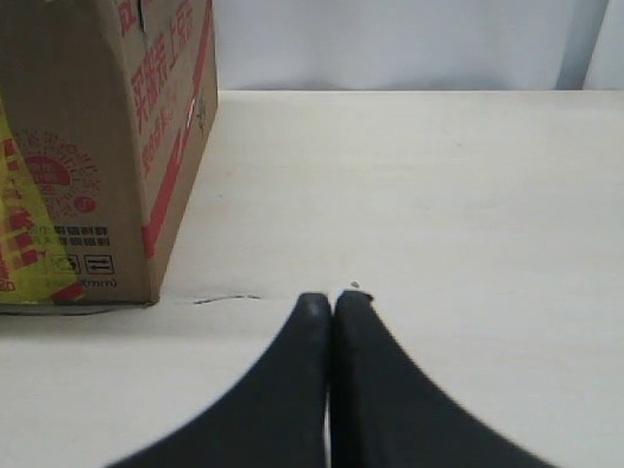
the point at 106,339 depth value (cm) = 36.1
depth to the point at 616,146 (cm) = 56.3
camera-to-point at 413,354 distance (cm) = 35.5
